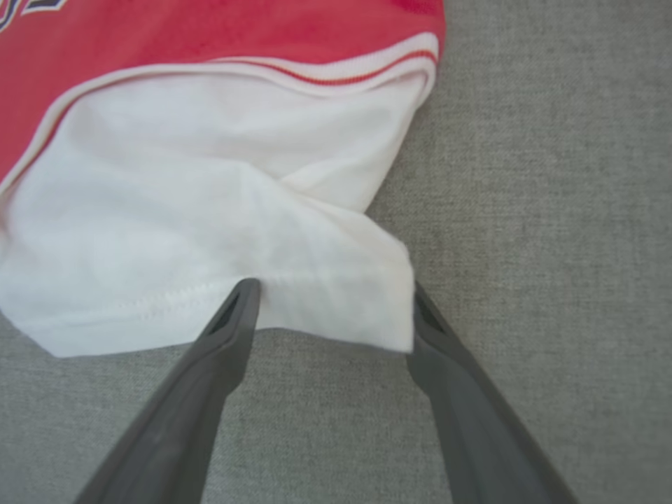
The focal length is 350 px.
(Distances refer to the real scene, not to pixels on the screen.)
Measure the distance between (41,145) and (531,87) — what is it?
0.15 meters

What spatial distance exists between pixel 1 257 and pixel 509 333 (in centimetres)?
15.3

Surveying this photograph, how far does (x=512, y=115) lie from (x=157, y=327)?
0.409 feet

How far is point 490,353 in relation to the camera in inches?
3.75

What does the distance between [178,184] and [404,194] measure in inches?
2.58

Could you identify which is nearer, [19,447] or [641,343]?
[641,343]

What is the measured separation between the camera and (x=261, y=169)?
0.10 metres

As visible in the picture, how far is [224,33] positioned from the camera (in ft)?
0.36

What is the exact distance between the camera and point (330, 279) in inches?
3.56

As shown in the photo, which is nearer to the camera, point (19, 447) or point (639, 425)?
point (639, 425)

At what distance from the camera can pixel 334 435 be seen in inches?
4.01

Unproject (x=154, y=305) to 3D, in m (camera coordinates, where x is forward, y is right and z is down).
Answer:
(0.104, -0.056, 0.016)

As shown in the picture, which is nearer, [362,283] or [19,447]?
[362,283]

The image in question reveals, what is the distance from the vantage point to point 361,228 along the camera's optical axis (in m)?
0.09

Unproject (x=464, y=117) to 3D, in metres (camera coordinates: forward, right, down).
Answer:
(0.101, 0.038, -0.040)

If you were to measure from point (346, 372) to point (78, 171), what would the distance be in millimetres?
99

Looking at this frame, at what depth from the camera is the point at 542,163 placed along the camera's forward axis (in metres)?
0.10

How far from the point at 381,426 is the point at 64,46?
173mm

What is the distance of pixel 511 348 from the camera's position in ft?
0.31

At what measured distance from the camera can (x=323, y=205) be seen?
0.10 meters

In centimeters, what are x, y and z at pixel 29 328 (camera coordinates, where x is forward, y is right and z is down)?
(10.7, -9.8, 2.5)
